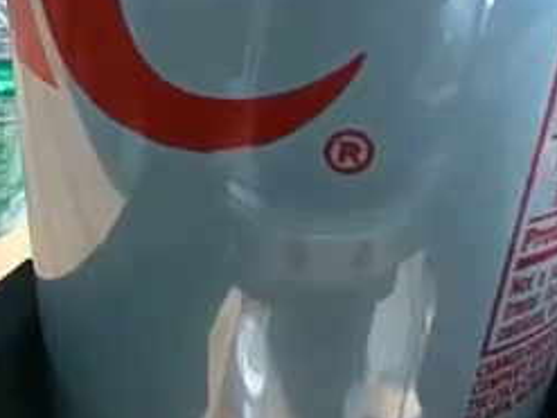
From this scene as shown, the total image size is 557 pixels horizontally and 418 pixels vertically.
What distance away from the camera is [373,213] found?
0.063 m

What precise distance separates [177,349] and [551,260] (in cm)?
3.7

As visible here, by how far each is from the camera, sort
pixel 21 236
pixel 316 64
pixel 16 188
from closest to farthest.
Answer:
pixel 316 64
pixel 16 188
pixel 21 236

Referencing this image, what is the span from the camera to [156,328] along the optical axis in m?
0.071

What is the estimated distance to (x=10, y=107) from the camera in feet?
1.004

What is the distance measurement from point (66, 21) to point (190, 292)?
2.6 cm

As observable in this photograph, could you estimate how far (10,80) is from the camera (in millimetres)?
301

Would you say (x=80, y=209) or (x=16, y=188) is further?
(x=16, y=188)

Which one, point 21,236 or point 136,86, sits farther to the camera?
point 21,236

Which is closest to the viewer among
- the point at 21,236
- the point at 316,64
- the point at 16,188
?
the point at 316,64

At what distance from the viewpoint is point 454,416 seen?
2.98 inches

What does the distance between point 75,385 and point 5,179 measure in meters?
0.280

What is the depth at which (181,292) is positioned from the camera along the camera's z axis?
0.068 metres

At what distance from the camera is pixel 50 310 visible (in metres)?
0.081

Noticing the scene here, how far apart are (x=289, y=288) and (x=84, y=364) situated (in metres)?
0.027

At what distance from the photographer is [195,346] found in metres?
0.070

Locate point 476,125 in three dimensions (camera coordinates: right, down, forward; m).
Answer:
(0.016, -0.007, 0.060)

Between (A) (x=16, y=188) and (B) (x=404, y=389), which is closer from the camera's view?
(B) (x=404, y=389)

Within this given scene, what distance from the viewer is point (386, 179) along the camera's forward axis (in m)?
0.061

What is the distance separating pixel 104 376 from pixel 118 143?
2.7cm

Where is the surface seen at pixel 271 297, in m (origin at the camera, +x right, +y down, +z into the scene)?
(-0.001, 0.008, 0.066)

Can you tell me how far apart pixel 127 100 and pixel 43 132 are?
0.013 meters

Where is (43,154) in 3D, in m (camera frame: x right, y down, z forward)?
(-0.023, -0.005, 0.071)
